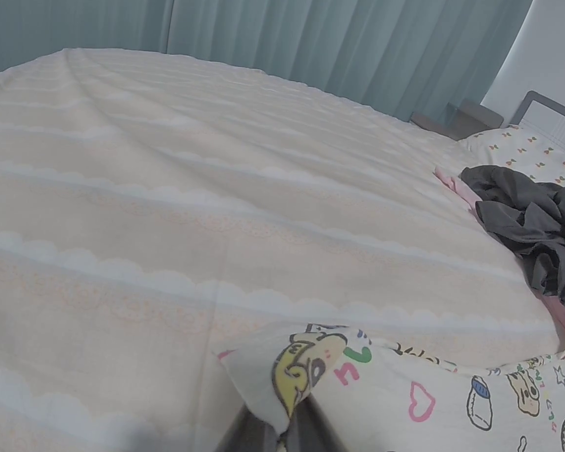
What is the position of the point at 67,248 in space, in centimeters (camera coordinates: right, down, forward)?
(-12.8, 1.1, 12.3)

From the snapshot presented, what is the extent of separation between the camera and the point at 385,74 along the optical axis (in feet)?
3.69

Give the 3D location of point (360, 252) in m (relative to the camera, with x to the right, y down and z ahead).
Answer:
(0.063, 0.021, 0.200)

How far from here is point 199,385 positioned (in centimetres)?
9.5

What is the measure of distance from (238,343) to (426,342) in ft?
0.41

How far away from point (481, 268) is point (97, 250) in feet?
1.18

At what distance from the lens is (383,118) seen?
0.82 metres

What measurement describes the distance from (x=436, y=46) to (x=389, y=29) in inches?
11.89

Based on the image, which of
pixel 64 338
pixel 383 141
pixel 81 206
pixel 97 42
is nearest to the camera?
pixel 64 338

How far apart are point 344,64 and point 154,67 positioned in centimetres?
88.9

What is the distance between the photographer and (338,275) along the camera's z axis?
0.567 ft

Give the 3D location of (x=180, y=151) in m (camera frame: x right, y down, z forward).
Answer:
(-0.101, -0.075, 0.240)

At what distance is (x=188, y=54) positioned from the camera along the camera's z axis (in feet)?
3.29

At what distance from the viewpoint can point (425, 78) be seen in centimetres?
117.7

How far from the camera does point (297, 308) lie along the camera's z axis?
0.14 meters

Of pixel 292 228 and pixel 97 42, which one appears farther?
pixel 97 42

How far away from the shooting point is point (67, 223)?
13.6 cm

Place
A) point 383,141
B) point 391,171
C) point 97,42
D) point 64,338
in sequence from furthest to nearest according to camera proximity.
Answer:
1. point 97,42
2. point 383,141
3. point 391,171
4. point 64,338

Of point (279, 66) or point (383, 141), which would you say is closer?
point (383, 141)

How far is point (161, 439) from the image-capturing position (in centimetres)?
7.3

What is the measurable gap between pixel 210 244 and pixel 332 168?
0.677 ft

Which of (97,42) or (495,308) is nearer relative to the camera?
(495,308)

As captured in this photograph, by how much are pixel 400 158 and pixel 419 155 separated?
12.2 cm
